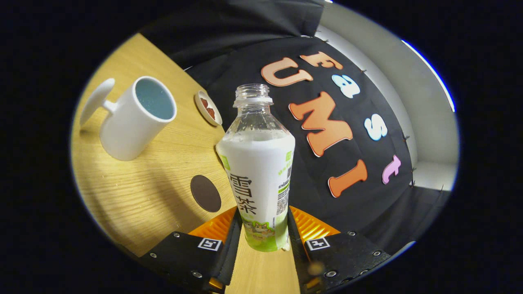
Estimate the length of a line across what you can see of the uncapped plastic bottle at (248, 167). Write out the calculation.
Physical size ≈ 4.6 cm
Edge pixels: (224, 166), (291, 169)
Size in the image = √((291 − 224)² + (169 − 166)²) = 67 px
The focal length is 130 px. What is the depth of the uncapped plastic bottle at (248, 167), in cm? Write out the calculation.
Distance from the camera = focal length × physical size / size in the image = 130 × 4.6 / 67 = 8.9 cm
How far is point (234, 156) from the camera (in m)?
0.079
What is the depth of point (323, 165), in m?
0.655
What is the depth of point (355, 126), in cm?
66.7
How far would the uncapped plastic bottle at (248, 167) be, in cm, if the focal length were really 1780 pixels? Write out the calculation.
Distance from the camera = focal length × physical size / size in the image = 1780 × 4.6 / 67 = 122.2 cm
